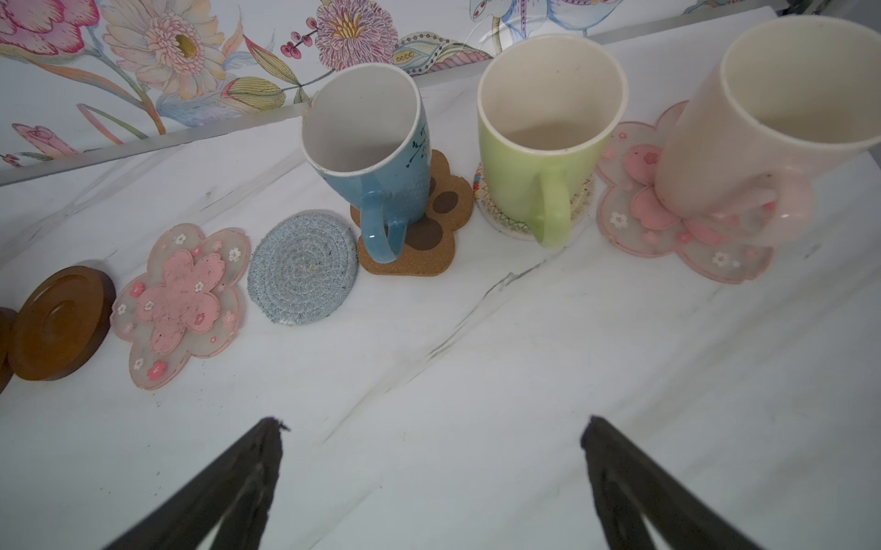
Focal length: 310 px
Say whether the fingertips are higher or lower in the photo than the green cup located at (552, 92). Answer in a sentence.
The fingertips are lower in the photo.

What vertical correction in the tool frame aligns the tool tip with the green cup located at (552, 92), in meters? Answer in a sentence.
The TCP, moving up or down in the end effector's frame to center on the green cup located at (552, 92), needs to go 0.089 meters up.

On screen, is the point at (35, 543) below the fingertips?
Yes.

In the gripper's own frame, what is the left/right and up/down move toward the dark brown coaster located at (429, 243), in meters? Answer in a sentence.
To line the gripper up with the dark brown coaster located at (429, 243) in its own frame, it should move 0.003 meters to the right and 0.023 meters down.

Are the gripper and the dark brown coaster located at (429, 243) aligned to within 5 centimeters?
yes

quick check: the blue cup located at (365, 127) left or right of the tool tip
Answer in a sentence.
Relative to the gripper, the blue cup located at (365, 127) is on the left.

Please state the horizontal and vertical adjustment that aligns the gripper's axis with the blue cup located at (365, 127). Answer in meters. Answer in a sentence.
Aligning the claw with the blue cup located at (365, 127) in the end effector's frame takes 0.045 meters to the left and 0.067 meters up.

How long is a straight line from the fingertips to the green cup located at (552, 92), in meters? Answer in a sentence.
Measured at the fingertips, my distance to the green cup located at (552, 92) is 0.215 meters.

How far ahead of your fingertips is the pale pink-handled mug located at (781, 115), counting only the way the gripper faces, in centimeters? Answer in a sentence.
The fingertips would draw level with the pale pink-handled mug located at (781, 115) after a forward move of 15.3 centimeters.

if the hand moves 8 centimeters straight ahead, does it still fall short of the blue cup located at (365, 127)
yes

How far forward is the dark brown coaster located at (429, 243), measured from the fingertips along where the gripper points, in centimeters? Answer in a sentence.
Projected onto the approach axis, the distance from the fingertips to the dark brown coaster located at (429, 243) comes to 18.9 centimeters.

